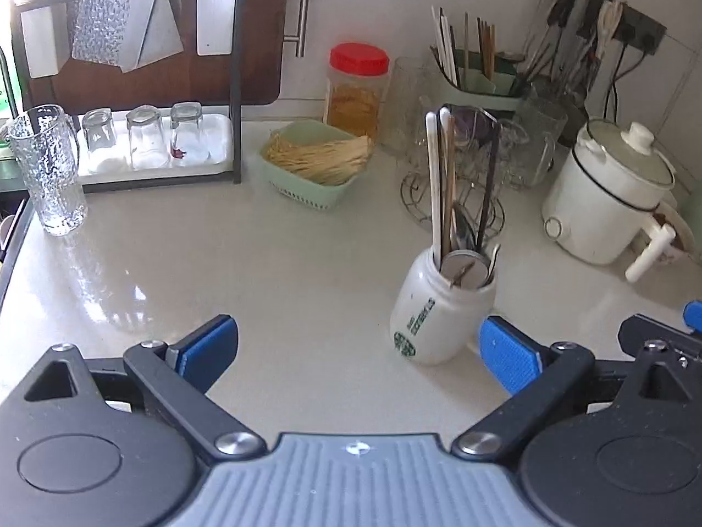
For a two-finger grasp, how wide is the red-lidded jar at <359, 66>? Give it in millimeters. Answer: about 87 mm
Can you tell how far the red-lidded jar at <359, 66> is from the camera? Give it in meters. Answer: about 0.582 m
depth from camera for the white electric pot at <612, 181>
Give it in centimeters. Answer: about 49.9 cm
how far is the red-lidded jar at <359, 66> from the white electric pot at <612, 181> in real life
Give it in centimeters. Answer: about 40.4 cm
